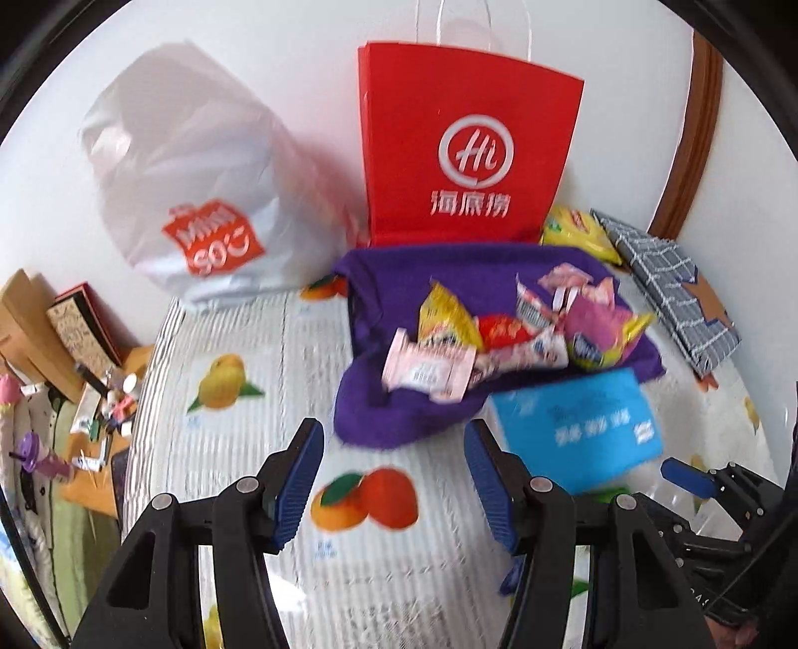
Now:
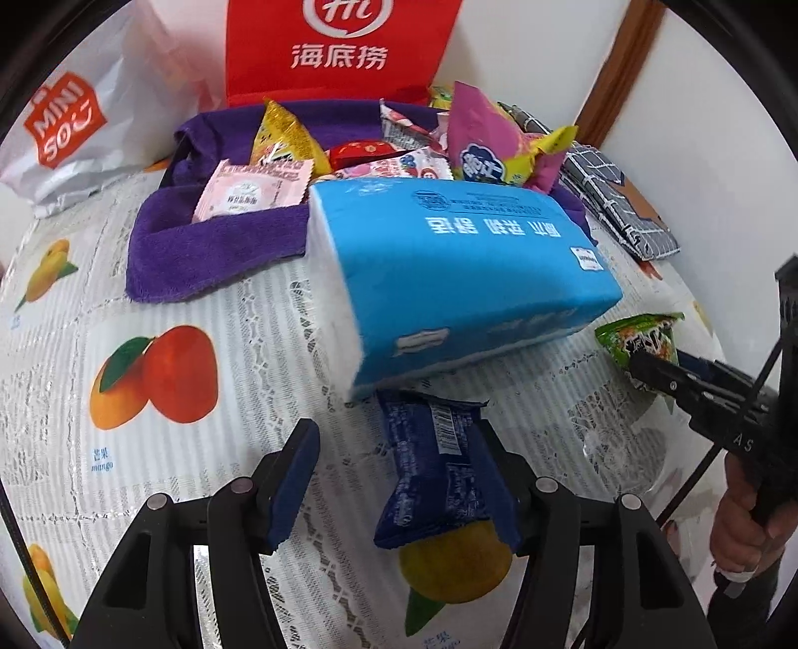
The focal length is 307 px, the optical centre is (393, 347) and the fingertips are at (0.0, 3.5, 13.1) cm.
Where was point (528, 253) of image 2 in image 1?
[606, 444]
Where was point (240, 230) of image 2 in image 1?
[436, 415]
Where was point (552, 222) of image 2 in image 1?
[626, 406]
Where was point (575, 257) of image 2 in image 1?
[635, 435]
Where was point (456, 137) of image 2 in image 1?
[571, 326]
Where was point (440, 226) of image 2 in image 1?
[562, 439]
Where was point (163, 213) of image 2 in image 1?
[367, 386]
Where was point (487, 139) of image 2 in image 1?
[593, 334]
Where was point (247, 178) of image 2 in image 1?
[428, 361]
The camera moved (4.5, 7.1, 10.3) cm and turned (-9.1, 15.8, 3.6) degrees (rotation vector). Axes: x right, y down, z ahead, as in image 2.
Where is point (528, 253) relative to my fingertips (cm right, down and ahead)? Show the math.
In image 1: (606, 444)
Lens distortion: too large to triangulate
Estimated depth ≈ 12.0 cm
Right of the camera ≈ 5.9 cm
Down from the camera ≈ -4.1 cm
From the fingertips = (right, down, depth) - fingertips = (5.9, -4.1, 12.0) - (0.0, 3.5, 13.1) = (5.9, -7.6, -1.1) cm
Would the fingertips close on that exact spot? no
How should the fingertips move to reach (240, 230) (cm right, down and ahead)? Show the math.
In image 1: (436, 415)
Lens distortion: too large to triangulate
Estimated depth ≈ 12.8 cm
Right of the camera ≈ -7.5 cm
Down from the camera ≈ -5.6 cm
From the fingertips = (right, down, depth) - fingertips = (-7.5, -5.6, 12.8) - (0.0, 3.5, 13.1) = (-7.5, -9.1, -0.3) cm
Would the fingertips close on that exact spot? no
